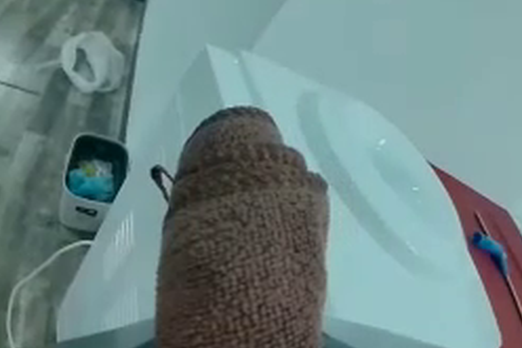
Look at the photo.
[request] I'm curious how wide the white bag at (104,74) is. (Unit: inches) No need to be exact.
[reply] 11
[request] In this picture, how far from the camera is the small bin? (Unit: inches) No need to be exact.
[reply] 33
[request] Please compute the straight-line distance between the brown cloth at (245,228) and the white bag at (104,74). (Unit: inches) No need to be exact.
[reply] 58
